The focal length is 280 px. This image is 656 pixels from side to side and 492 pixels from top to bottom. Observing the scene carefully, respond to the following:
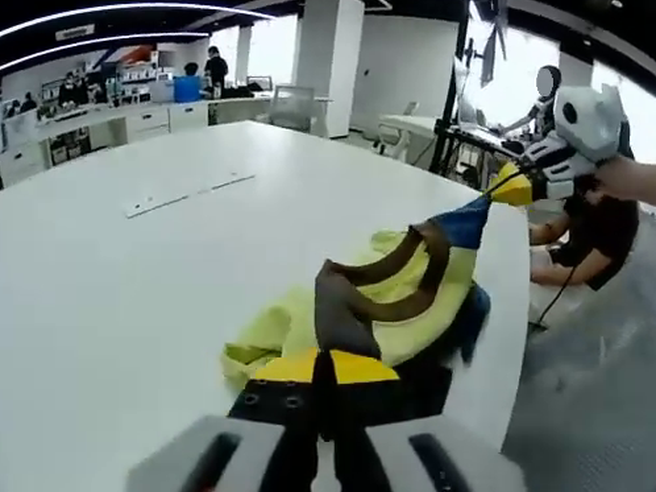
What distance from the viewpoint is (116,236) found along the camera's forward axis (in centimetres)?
33.0

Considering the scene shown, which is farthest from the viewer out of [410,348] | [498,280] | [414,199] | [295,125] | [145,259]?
[295,125]

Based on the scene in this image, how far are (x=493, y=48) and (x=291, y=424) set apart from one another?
1814mm

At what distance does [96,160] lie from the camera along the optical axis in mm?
611

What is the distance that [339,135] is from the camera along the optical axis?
14.007 ft

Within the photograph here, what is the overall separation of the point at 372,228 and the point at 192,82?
8.025 feet

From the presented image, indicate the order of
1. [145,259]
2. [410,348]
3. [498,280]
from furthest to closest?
[498,280]
[145,259]
[410,348]

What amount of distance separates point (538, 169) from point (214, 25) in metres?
7.77

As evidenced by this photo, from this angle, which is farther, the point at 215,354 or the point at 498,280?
the point at 498,280

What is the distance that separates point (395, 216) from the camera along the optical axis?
0.48 m

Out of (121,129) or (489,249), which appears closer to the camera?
(489,249)

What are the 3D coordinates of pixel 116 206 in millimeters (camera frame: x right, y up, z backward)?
(-390, 69, -401)

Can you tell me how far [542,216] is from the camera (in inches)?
53.06

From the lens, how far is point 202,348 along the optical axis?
219mm

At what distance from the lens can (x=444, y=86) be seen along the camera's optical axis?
3.75m

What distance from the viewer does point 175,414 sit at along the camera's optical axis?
16.1cm

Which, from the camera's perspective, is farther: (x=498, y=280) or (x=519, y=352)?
(x=498, y=280)

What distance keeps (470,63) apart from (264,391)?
2068 mm

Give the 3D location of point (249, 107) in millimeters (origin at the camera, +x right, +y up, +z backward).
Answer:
(-828, 1462, -2605)

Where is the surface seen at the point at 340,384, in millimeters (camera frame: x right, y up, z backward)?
(5, -50, -91)

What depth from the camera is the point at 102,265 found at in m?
0.27

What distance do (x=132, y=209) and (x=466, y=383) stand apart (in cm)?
54.4

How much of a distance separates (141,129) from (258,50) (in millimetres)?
4639
